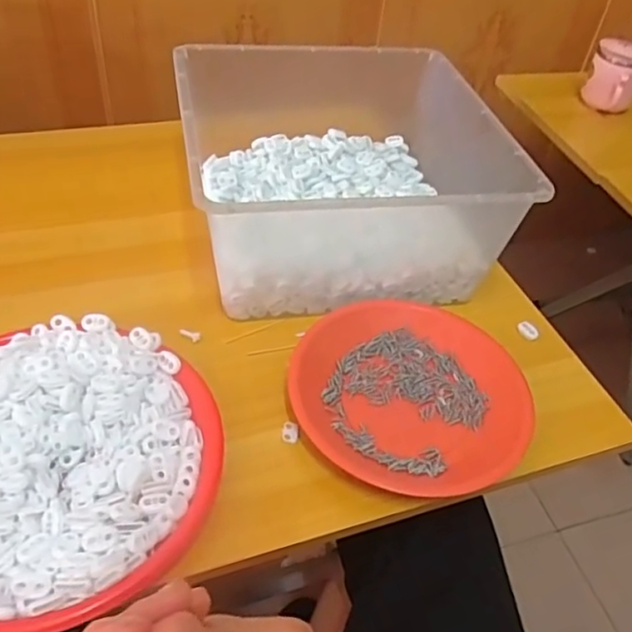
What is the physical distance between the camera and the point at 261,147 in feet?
2.283

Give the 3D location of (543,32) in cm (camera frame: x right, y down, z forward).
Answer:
(39.6, -49.3, 108.2)

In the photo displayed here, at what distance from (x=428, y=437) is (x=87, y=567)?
0.870ft

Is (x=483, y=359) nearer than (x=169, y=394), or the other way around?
(x=169, y=394)

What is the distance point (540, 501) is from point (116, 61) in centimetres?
94.2

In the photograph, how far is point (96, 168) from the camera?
0.662 meters

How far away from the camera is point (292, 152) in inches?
27.23

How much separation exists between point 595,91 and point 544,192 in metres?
0.477

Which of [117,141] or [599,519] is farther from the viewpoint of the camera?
[599,519]

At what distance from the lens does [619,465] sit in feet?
3.487

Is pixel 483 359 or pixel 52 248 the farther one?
pixel 52 248

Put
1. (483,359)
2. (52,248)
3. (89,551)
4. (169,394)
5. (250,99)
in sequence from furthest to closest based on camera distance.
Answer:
(250,99)
(52,248)
(483,359)
(169,394)
(89,551)

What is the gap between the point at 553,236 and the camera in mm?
1151

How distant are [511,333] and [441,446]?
6.49 inches

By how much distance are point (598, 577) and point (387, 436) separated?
65.6 cm

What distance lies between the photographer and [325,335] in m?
0.531

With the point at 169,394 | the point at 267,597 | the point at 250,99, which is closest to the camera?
the point at 169,394

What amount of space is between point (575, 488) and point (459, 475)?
2.201 feet

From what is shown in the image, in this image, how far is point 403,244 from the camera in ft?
1.936

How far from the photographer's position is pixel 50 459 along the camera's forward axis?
0.430m

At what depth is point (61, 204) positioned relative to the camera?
2.112ft

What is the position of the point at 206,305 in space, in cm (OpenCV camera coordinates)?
(-10.2, -1.0, 58.0)

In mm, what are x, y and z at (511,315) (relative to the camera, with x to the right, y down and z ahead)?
(192, 0, 613)
